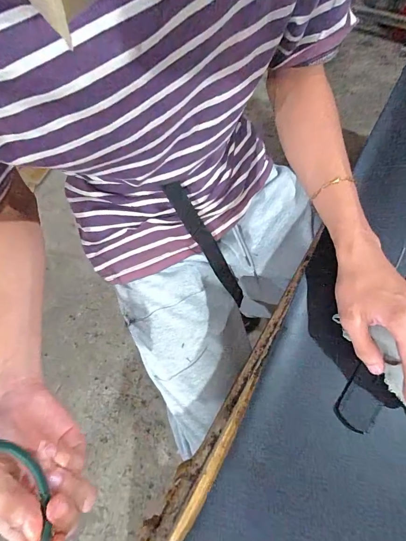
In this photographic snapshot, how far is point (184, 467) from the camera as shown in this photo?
1.064 ft

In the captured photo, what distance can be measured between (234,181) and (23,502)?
41.4 centimetres

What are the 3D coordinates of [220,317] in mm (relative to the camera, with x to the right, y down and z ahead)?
(25, 70, 461)

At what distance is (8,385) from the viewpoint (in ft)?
0.889

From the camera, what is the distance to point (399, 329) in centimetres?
27.6

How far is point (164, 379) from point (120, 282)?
0.471 ft

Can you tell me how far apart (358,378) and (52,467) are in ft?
0.911

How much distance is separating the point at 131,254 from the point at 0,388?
0.699 ft

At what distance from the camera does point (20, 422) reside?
0.253 m

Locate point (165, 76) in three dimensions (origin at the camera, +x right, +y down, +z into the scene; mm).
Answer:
(-30, -158, 251)

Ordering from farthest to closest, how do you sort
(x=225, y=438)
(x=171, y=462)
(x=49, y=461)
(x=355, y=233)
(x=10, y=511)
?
(x=171, y=462), (x=355, y=233), (x=225, y=438), (x=49, y=461), (x=10, y=511)

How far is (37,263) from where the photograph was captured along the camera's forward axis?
35.5 cm

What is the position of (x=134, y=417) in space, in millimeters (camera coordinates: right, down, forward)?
(-225, 480, 1010)

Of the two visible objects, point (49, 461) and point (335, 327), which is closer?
point (49, 461)

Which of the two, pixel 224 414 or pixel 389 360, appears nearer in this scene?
pixel 389 360

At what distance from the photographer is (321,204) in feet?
1.172

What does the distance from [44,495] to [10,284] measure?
0.199 meters

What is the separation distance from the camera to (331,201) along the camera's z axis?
0.346m

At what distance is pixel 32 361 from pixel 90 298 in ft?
3.125

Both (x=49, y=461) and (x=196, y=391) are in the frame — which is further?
(x=196, y=391)

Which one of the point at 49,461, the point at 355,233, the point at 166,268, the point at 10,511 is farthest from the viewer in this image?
the point at 166,268

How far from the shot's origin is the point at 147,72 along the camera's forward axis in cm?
23.6

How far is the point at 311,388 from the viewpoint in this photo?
303mm
